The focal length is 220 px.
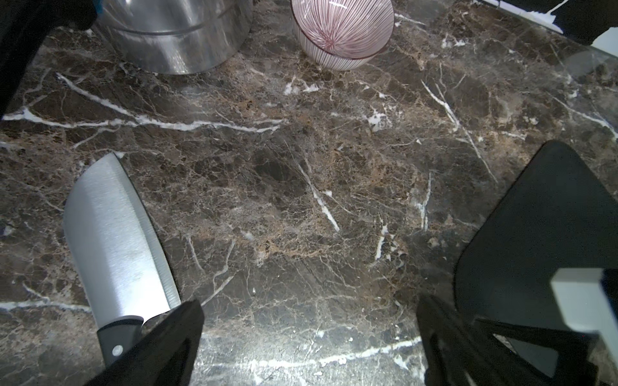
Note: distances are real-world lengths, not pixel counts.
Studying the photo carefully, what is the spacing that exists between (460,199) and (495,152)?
3.69 inches

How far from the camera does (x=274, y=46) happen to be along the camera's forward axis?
27.3 cm

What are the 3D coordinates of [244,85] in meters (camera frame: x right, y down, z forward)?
(-0.072, -0.115, 0.258)

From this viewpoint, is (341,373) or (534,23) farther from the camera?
(534,23)

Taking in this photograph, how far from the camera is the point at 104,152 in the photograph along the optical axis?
0.721ft

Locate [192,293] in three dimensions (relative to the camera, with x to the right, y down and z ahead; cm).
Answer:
(-11.0, 9.7, 21.4)

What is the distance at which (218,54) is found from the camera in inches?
9.36

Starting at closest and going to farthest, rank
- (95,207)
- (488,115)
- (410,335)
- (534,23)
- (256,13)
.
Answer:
(95,207)
(410,335)
(256,13)
(488,115)
(534,23)

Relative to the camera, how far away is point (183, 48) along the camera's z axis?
0.211 metres

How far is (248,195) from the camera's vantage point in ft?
0.780

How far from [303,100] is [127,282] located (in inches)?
10.06

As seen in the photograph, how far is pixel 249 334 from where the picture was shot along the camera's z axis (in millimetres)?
216

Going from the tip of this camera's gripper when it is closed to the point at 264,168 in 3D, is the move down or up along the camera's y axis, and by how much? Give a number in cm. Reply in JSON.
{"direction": "up", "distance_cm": 7.1}

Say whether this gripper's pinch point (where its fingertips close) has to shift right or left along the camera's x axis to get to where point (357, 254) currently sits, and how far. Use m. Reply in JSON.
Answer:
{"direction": "right", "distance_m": 0.061}

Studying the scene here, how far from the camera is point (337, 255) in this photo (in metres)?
0.245

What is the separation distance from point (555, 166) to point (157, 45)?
0.537 m

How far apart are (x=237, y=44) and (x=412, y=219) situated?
287 millimetres

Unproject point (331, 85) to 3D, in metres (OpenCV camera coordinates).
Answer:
(0.034, -0.124, 0.278)

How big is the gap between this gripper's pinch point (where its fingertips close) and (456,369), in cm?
5.6

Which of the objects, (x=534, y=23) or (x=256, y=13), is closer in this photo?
(x=256, y=13)

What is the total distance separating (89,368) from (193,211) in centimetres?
15.0

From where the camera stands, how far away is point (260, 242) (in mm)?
232

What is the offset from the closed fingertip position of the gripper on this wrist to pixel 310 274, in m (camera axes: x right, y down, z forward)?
(0.006, 0.038, 0.141)

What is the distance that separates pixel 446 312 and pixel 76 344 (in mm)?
291

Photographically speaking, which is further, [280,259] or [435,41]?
[435,41]

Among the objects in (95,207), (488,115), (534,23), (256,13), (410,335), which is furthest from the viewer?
(534,23)

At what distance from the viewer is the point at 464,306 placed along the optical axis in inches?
10.35
